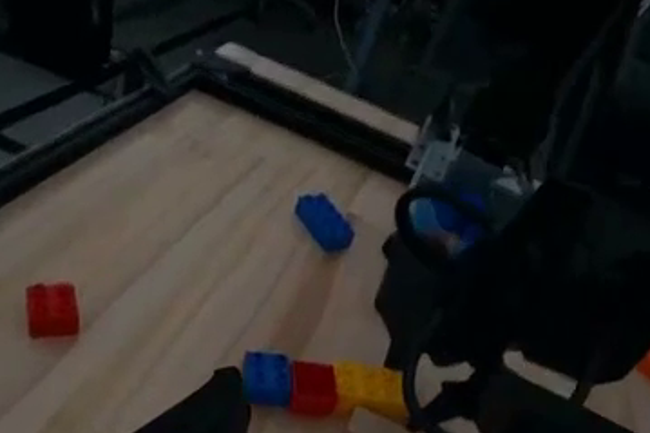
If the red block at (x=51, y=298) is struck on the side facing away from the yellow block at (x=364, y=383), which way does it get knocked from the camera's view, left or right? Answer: right
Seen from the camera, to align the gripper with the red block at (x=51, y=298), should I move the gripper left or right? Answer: left
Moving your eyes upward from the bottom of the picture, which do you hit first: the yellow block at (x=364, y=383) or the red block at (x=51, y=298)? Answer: the yellow block
